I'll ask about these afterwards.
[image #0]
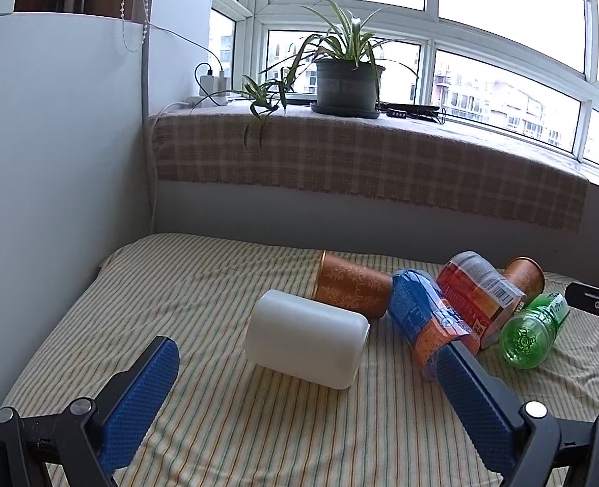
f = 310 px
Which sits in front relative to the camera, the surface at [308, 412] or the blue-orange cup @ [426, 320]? The surface at [308, 412]
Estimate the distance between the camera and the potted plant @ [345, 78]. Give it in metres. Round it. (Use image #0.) 0.55 m
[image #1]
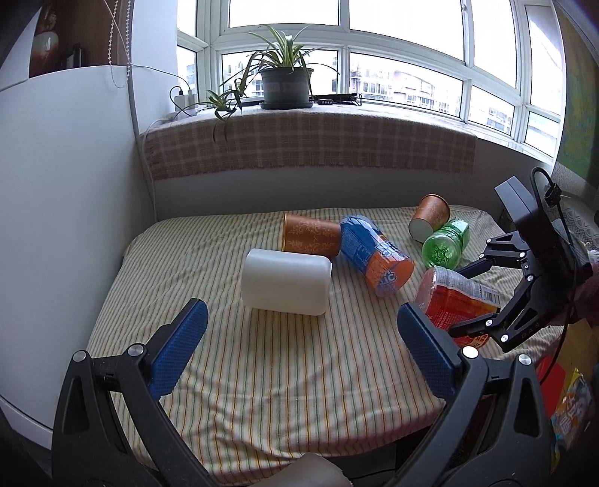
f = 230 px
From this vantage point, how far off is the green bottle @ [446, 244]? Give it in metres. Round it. 0.29 m
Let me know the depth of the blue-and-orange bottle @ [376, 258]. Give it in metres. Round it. 0.28 m
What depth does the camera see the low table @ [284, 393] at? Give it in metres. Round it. 0.19 m
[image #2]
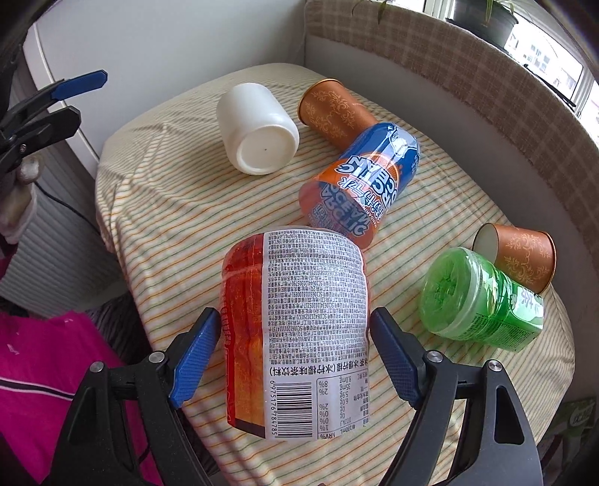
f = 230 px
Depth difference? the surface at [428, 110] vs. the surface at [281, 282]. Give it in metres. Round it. 0.22 m
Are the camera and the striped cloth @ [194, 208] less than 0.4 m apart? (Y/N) Y
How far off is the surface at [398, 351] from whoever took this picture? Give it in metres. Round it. 0.08 m
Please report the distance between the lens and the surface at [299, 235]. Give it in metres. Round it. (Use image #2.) 0.10 m
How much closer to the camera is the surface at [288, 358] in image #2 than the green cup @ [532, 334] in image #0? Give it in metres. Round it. 0.18 m
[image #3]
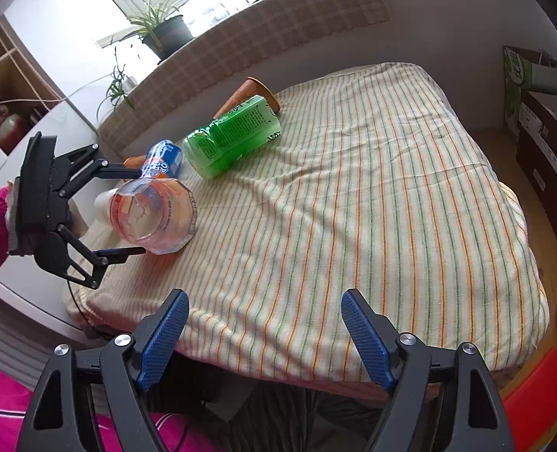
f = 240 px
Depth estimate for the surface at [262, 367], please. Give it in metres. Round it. 0.13 m
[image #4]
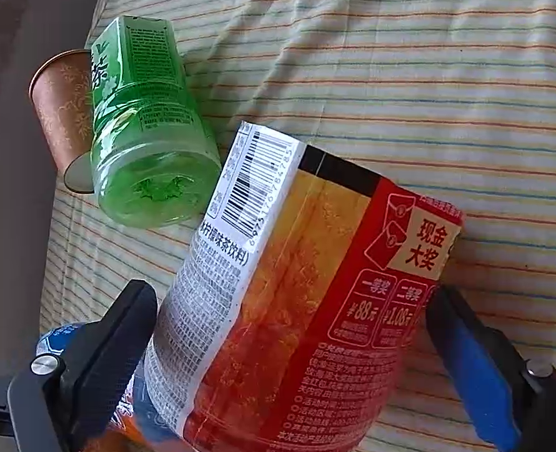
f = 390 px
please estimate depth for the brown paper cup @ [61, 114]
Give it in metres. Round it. 0.21 m
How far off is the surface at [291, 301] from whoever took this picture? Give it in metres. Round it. 0.09 m
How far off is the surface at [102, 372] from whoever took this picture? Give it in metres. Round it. 0.08 m
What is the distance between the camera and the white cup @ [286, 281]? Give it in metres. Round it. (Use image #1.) 0.24 m
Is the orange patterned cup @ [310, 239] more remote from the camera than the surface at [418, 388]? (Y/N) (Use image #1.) Y
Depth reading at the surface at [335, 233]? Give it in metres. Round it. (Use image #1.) 0.33 m
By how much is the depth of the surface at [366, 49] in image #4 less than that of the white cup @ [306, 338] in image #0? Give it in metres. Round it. 0.08 m
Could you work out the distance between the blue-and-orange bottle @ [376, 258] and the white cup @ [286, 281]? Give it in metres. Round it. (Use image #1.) 0.12 m
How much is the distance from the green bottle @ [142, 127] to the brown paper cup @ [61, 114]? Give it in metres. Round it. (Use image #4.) 0.10 m
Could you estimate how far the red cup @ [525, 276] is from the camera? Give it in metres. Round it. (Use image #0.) 0.34 m
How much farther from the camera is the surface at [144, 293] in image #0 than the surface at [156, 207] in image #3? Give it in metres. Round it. 0.17 m
